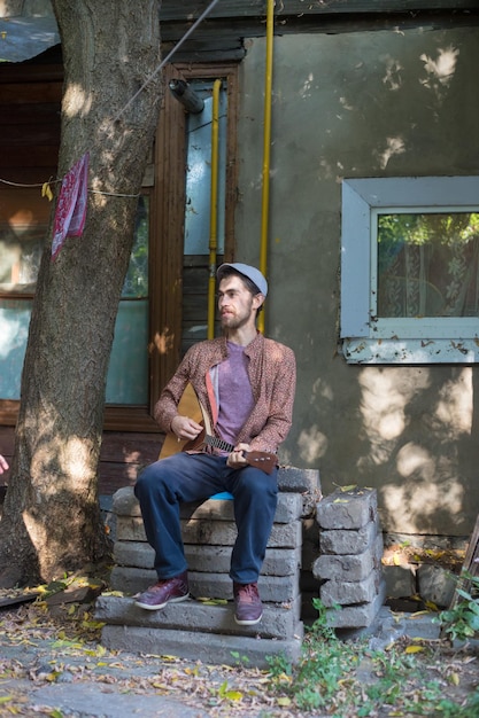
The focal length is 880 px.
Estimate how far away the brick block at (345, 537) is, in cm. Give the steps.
Edges: (319, 543), (377, 534)
Real span ≈ 30.4 cm
Span in pixels = √((377 − 319)² + (543 − 534)²) = 59 px
Depth = focal length × real span ÷ span in pixels = 880 × 30.4 ÷ 59 = 453.4 cm
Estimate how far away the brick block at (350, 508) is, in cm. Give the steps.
Edges: (316, 508), (377, 508)
Real span ≈ 31.7 cm
Span in pixels = 377 − 316 = 61 px
Depth = focal length × real span ÷ span in pixels = 880 × 31.7 ÷ 61 = 457.3 cm
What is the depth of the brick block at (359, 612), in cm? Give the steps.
Edges: (327, 624), (384, 596)
Real span ≈ 32.8 cm
Span in pixels = √((384 − 327)² + (624 − 596)²) = 64 px
Depth = focal length × real span ÷ span in pixels = 880 × 32.8 ÷ 64 = 451.0 cm
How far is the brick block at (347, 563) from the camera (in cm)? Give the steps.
Edges: (314, 577), (382, 551)
Real span ≈ 37.7 cm
Span in pixels = √((382 − 314)² + (577 − 551)²) = 73 px
Depth = focal length × real span ÷ span in pixels = 880 × 37.7 ÷ 73 = 454.5 cm
